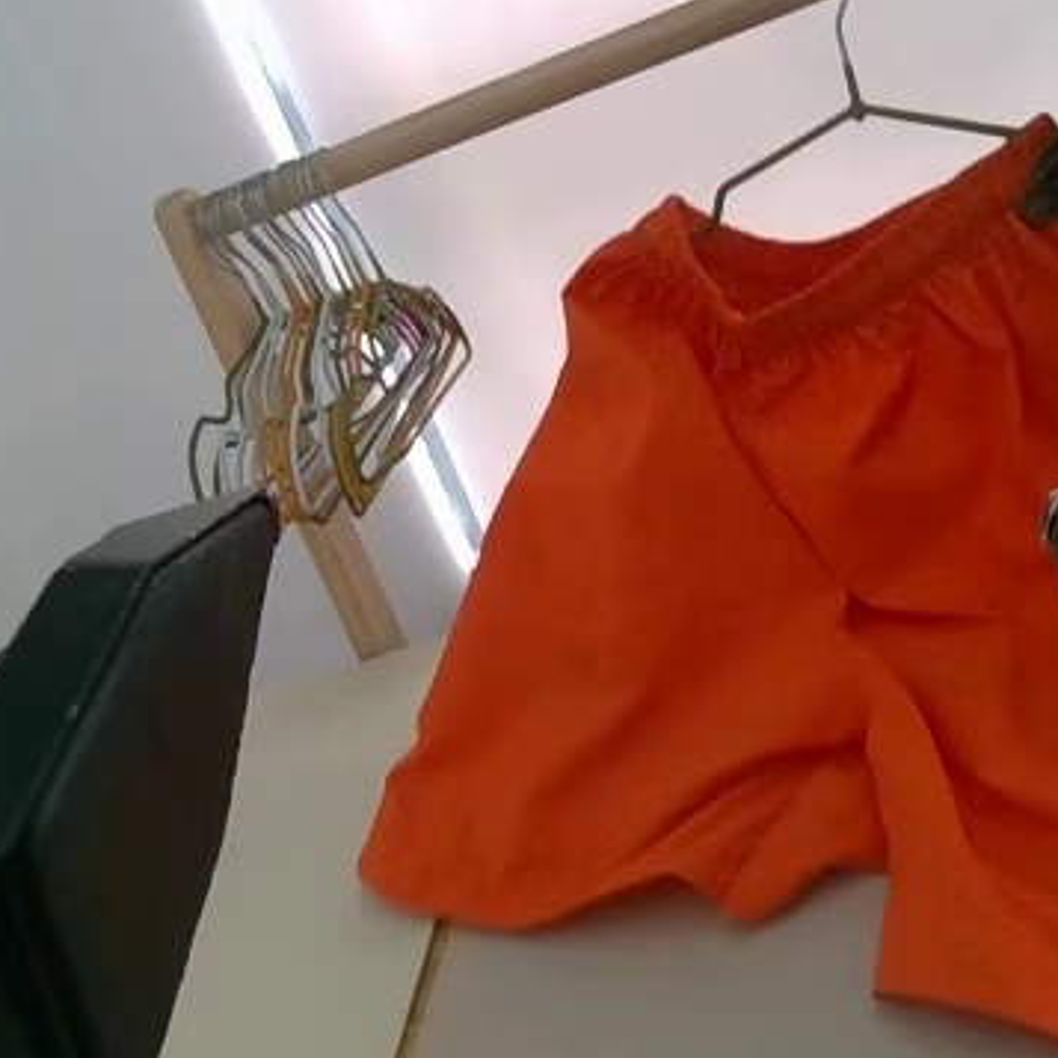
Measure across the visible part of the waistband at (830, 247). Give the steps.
Real size ≈ 13.0 cm
Edge pixels: (679, 281), (1015, 207)
Size in pixels = √((1015 − 679)² + (281 − 207)²) = 344 px
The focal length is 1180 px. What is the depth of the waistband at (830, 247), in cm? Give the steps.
Distance from the camera = focal length × real size / size in pixels = 1180 × 13.0 / 344 = 44.6 cm
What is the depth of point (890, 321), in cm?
46.0
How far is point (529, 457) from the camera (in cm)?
49.3
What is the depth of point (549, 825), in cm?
46.6
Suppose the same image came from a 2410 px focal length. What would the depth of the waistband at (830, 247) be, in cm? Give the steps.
Distance from the camera = focal length × real size / size in pixels = 2410 × 13.0 / 344 = 91.1 cm
